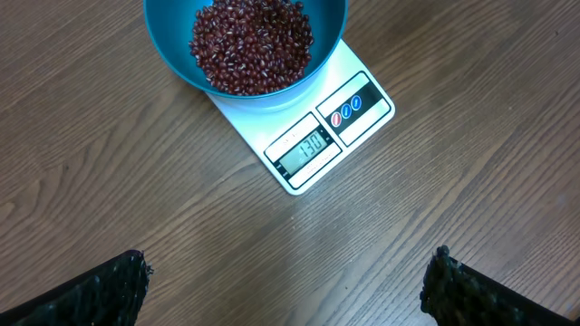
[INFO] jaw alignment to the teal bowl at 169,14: 11 cm left, 8 cm up
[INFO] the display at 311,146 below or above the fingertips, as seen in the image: above
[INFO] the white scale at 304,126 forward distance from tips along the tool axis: 23 cm
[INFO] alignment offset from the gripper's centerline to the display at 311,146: 2 cm right, 5 cm down
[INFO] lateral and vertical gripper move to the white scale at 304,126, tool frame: 1 cm right, 3 cm down
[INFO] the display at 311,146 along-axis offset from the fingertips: 22 cm
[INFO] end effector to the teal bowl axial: 22 cm
